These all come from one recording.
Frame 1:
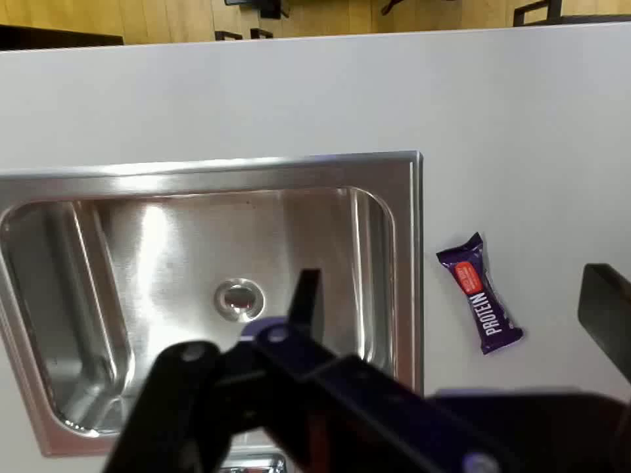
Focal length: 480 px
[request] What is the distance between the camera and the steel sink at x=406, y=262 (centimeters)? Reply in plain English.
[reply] About 52.0 cm from the camera.
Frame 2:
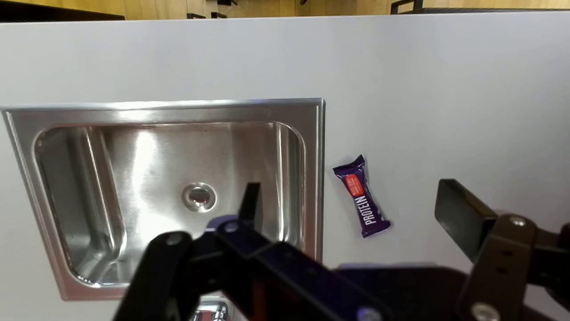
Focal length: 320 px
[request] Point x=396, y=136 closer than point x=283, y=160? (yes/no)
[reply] Yes
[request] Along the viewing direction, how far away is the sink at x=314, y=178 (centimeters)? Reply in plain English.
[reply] That's 52.7 cm.
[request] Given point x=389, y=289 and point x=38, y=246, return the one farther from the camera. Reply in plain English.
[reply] I think point x=38, y=246.
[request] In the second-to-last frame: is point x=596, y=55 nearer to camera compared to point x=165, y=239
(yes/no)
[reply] Yes
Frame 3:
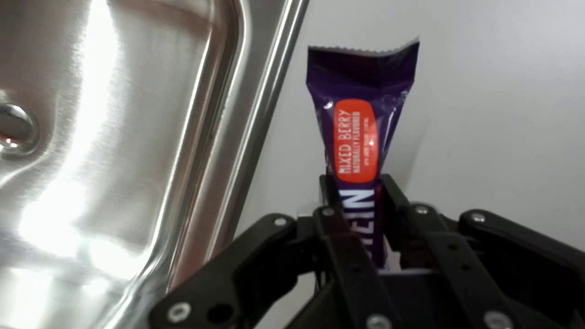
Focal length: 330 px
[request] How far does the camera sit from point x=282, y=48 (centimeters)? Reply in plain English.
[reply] 21.6 cm, roughly.
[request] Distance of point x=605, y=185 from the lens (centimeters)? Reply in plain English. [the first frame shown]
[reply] 47.4 cm or so.
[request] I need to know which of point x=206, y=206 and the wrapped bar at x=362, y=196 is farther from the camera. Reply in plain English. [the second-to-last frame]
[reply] Point x=206, y=206, it's more distant.
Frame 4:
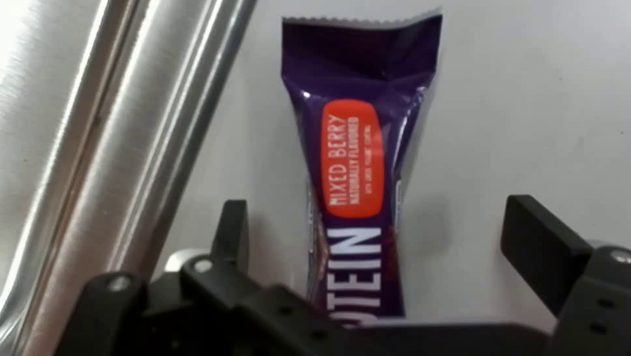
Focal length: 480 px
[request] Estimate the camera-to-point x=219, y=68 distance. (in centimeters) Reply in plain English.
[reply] About 15.8 cm from the camera.
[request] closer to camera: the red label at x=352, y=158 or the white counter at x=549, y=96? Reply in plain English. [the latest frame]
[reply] Should be the red label.
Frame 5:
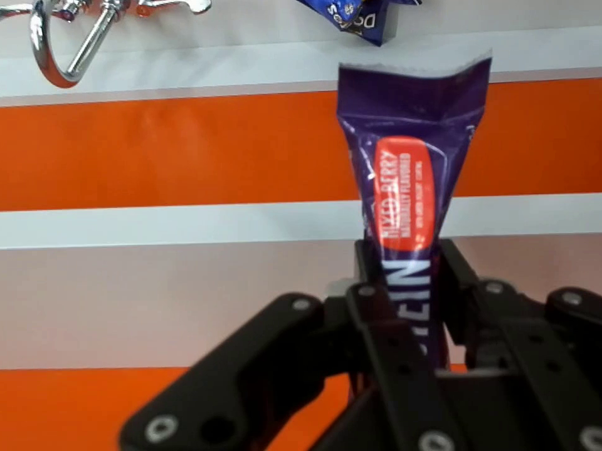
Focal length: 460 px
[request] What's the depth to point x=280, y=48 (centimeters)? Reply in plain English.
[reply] Roughly 69.8 cm.
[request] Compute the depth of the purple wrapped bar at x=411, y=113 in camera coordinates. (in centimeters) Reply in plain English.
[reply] Around 14.7 cm.
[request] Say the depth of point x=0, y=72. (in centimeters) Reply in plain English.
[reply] About 72.4 cm from the camera.
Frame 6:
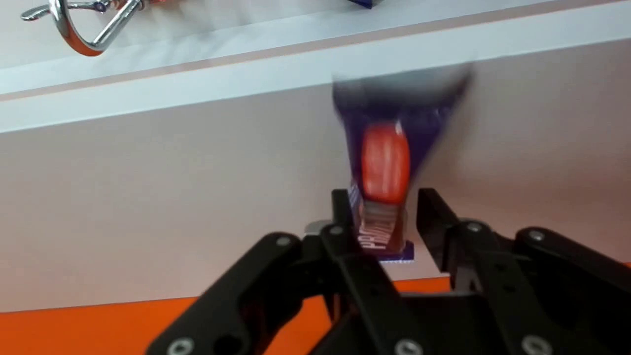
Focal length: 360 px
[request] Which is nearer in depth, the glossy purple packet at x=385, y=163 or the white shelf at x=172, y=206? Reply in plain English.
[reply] The glossy purple packet, it seems.
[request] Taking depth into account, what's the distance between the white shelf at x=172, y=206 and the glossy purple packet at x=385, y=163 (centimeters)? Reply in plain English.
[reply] Best guess: 12.4 cm.
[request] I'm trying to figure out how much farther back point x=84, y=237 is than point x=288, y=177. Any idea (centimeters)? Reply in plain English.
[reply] 4.7 cm farther.
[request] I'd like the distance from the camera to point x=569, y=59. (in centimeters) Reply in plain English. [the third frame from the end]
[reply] Roughly 17.4 cm.
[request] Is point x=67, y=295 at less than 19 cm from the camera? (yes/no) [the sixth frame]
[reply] No
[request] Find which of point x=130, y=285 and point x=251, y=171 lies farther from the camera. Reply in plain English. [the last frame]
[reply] My answer is point x=130, y=285.
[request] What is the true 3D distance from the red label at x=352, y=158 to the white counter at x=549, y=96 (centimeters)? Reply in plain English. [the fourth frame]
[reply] Close to 8.2 cm.
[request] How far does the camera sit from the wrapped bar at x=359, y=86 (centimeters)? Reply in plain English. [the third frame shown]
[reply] About 14.7 cm from the camera.
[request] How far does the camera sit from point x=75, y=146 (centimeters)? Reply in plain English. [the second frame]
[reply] 59.4 cm, roughly.
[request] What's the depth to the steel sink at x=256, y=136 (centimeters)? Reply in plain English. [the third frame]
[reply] I'd estimate 22.8 cm.
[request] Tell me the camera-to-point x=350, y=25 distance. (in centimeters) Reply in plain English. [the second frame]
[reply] The camera is 45.2 cm from point x=350, y=25.
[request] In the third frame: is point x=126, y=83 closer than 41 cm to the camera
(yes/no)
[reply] Yes
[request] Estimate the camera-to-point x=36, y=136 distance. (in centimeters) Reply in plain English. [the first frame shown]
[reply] 51.3 cm, roughly.
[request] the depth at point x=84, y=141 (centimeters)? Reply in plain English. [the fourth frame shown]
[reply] I'd estimate 16.4 cm.
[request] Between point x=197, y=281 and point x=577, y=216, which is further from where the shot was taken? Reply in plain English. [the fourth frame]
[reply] Point x=577, y=216 is the more distant one.
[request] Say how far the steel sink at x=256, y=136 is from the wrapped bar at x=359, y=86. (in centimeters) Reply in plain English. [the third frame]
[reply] Close to 9.9 cm.
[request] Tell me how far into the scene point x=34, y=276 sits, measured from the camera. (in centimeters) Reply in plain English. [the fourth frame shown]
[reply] I'd say 17.4 cm.
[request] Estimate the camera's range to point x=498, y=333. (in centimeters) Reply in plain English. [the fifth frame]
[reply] It's about 9.9 cm away.
